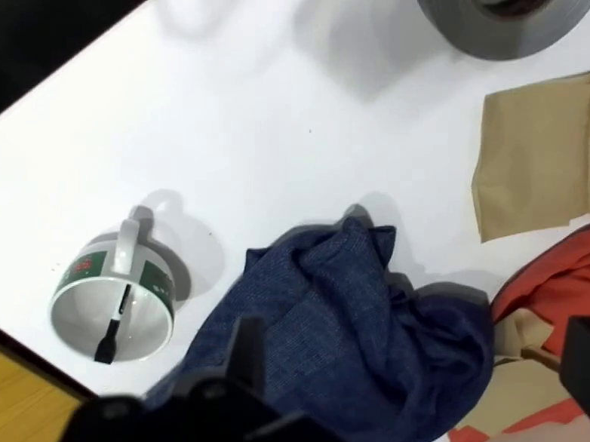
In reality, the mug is thirteen centimetres wide.
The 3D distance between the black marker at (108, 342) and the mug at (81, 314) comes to four centimetres.
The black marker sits sixty centimetres from the camera.
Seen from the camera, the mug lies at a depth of sixty centimetres.
